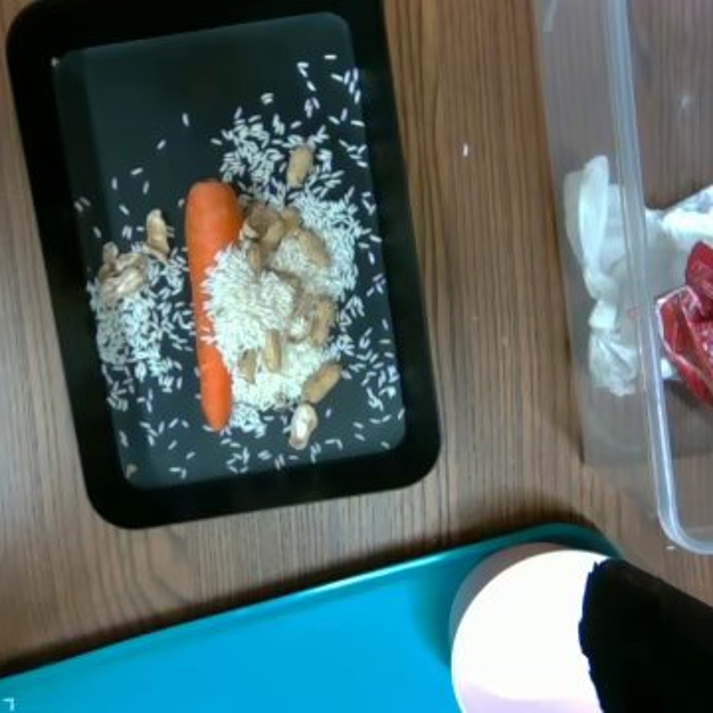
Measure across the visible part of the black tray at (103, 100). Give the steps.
Actual span ≈ 20.4 cm
Edge pixels: (48, 270), (409, 219)
Span in the image = √((409 - 48)² + (270 - 219)²) = 365 px
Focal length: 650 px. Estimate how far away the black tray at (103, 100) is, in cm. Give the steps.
Depth = focal length · actual span / span in the image = 650 · 20.4 / 365 = 36.3 cm
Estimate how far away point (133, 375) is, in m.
0.37
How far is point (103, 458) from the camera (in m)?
0.37
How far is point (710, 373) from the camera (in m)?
0.31
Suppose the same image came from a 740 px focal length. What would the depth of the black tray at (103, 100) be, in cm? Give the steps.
Depth = focal length · actual span / span in the image = 740 · 20.4 / 365 = 41.4 cm
